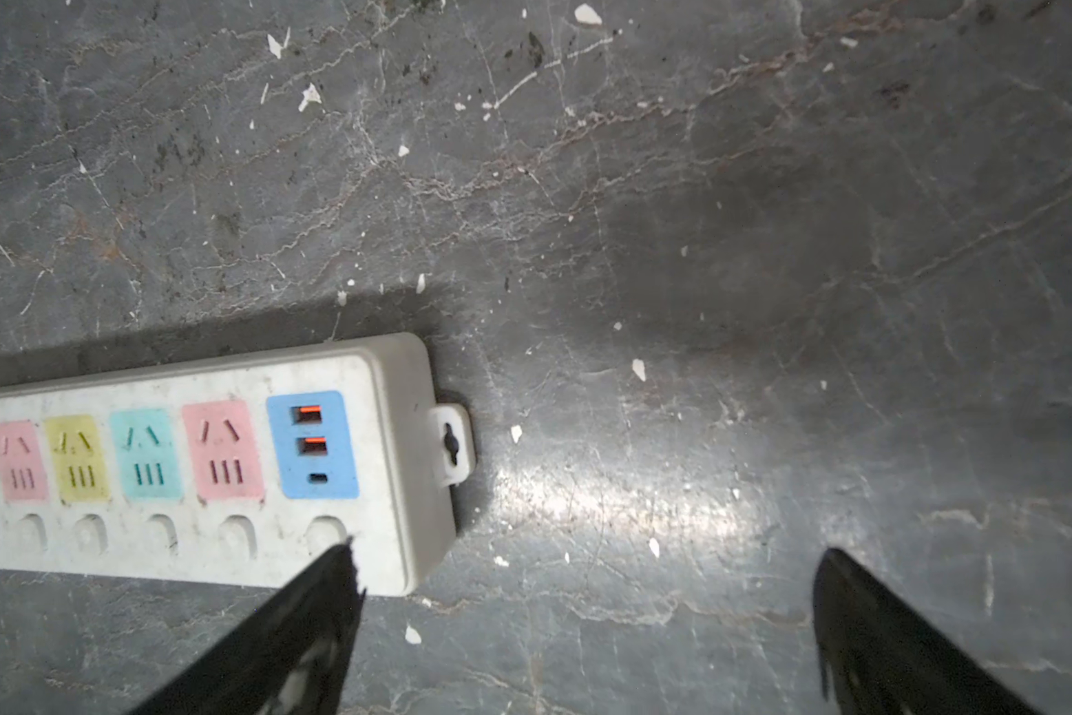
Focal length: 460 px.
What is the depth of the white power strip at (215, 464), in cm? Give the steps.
True size ~ 8.1 cm
Endpoints: (215, 359), (215, 582)
Apparent size = 582 - 359 = 223 px
Distance = focal length * true size / apparent size = 460 * 8.1 / 223 = 16.7 cm
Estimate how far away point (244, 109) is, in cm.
18.6
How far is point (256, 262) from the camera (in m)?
0.192
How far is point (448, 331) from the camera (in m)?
0.169
